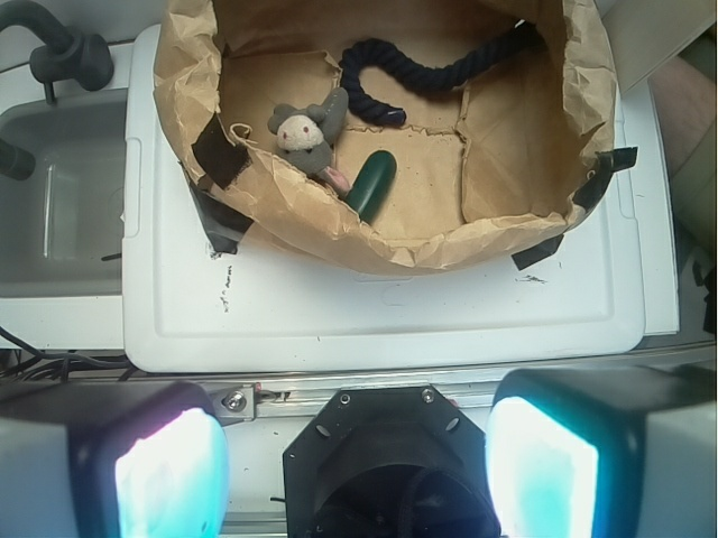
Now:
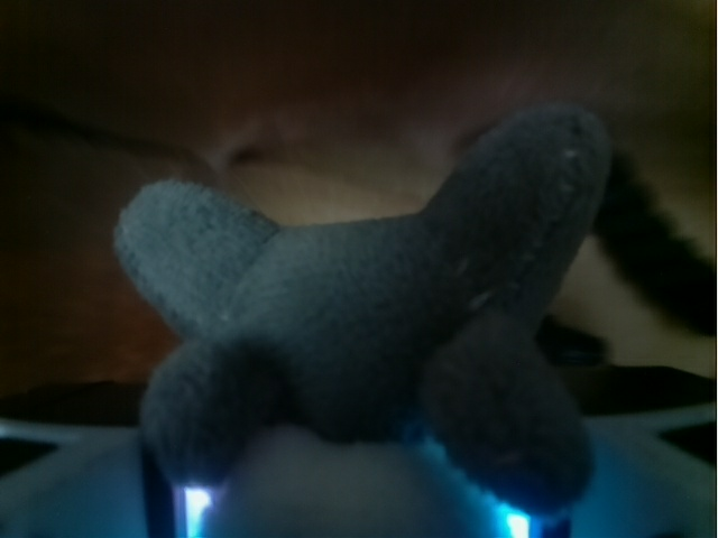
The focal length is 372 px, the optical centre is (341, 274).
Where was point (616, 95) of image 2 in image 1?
[386, 20]
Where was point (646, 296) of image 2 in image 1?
[415, 94]
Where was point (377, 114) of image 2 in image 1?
[304, 33]
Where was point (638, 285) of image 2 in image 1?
[411, 89]
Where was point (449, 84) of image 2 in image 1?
[330, 20]
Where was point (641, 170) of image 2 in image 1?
[401, 46]
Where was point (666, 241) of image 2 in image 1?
[414, 67]
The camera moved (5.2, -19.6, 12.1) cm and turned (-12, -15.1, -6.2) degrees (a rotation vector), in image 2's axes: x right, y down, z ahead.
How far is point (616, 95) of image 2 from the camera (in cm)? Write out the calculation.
Match in image 1: (386, 20)
Lens distortion: too large to triangulate
Estimated depth ≈ 9.1 cm
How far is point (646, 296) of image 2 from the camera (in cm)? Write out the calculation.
Match in image 1: (415, 94)
Lens distortion: too large to triangulate
Estimated depth ≈ 10.9 cm
